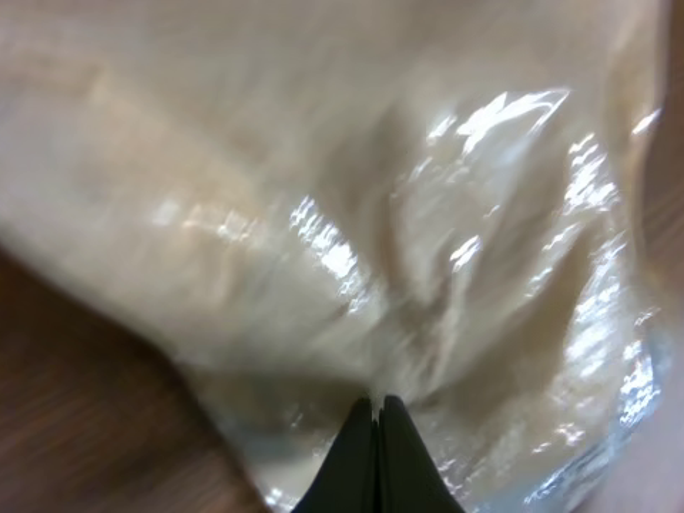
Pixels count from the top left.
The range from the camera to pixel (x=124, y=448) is 8.6 cm.
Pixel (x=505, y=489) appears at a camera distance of 16.3 cm.
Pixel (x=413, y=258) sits 11.0 cm from the camera.
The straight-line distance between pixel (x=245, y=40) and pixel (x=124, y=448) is 7.5 cm.
